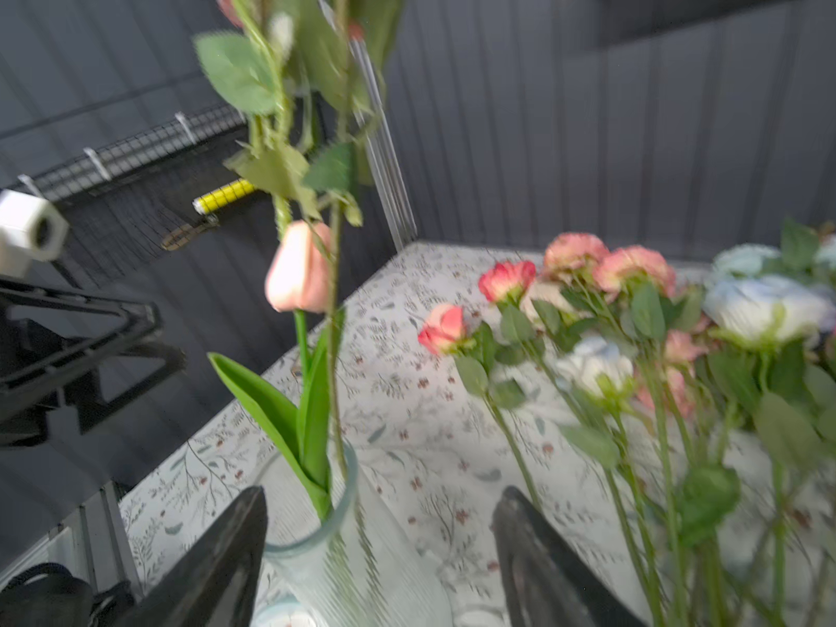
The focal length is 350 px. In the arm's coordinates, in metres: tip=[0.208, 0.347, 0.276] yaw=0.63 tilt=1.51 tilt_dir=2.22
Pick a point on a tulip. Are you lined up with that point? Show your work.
Tulip: at (297, 283)
Going straight down, the gripper lands: below the image
Error right in the image ≈ -0.031 m
Error up in the image ≈ 0.090 m
Image right, in the arm's axes = (cos(yaw), sin(yaw)) = (cos(0.63), sin(0.63)) = (0.808, 0.589)
Image up, in the arm's axes = (-sin(yaw), cos(yaw)) = (-0.589, 0.808)
Move = error right × image right + error up × image up = -0.031 × (0.808, 0.589) + 0.090 × (-0.589, 0.808) = (-0.078, 0.054) m
Goal = tip + move = (0.208, 0.347) + (-0.078, 0.054) = (0.130, 0.401) m
Distance to move = √((-0.078)² + 0.054²) = 0.095 m
Lined up (within 0.02 m)? 0.095 ≥ 0.02, so no
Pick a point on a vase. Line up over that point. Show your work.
Vase: at (349, 565)
Going straight down, the gripper lands: below the image
Error right in the image ≈ -0.049 m
Error up in the image ≈ 0.038 m
Image right, in the arm's axes = (cos(yaw), sin(yaw)) = (cos(0.63), sin(0.63)) = (0.808, 0.589)
Image up, in the arm's axes = (-sin(yaw), cos(yaw)) = (-0.589, 0.808)
Move = error right × image right + error up × image up = -0.049 × (0.808, 0.589) + 0.038 × (-0.589, 0.808) = (-0.062, 0.002) m
Goal = tip + move = (0.208, 0.347) + (-0.062, 0.002) = (0.146, 0.349) m
Distance to move = √((-0.062)² + 0.002²) = 0.062 m
Lined up to begin with (within 0.02 m)? 0.062 ≥ 0.02, so no
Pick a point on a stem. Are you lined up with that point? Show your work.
Stem: at (492, 408)
Going straight down, the gripper lands: below the image
Error right in the image ≈ 0.059 m
Error up in the image ≈ 0.244 m
Image right, in the arm's axes = (cos(yaw), sin(yaw)) = (cos(0.63), sin(0.63)) = (0.808, 0.589)
Image up, in the arm's axes = (-sin(yaw), cos(yaw)) = (-0.589, 0.808)
Move = error right × image right + error up × image up = 0.059 × (0.808, 0.589) + 0.244 × (-0.589, 0.808) = (-0.096, 0.232) m
Goal = tip + move = (0.208, 0.347) + (-0.096, 0.232) = (0.112, 0.579) m
Distance to move = √((-0.096)² + 0.232²) = 0.251 m
Lined up (within 0.02 m)? 0.251 ≥ 0.02, so no
